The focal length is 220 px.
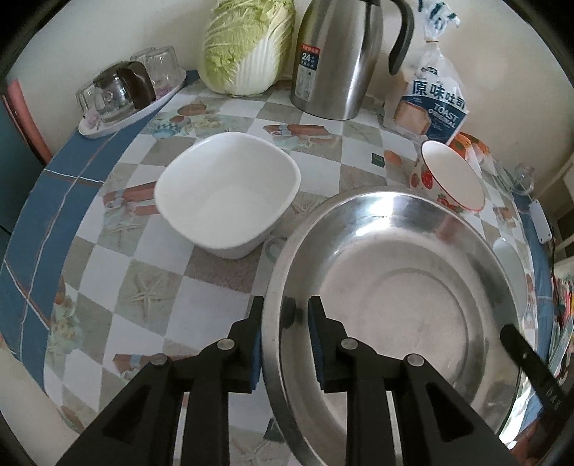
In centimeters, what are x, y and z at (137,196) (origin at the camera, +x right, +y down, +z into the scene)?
(-18.3, -6.2, 22.2)

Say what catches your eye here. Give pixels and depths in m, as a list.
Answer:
- steel basin (395,305): 0.150 m
- white square bowl (228,194): 0.232 m

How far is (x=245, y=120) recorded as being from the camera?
0.29 m

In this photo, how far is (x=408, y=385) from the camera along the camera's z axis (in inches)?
2.15

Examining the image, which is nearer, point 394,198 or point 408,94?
point 394,198

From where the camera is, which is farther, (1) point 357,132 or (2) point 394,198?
(1) point 357,132

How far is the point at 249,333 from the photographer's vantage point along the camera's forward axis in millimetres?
87

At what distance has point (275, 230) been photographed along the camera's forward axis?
8.67 inches

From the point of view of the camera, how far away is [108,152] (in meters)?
0.25

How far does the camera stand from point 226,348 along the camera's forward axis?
74mm

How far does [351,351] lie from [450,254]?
7.01 inches

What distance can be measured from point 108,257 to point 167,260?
0.08 meters

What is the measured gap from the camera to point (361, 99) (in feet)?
0.98

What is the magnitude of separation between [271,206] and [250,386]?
0.18 m

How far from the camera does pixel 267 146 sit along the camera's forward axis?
0.605 ft

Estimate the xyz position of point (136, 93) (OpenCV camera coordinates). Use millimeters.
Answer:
(-269, -276, 254)

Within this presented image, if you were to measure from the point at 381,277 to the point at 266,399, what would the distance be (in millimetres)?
140

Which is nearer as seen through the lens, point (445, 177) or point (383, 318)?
point (383, 318)
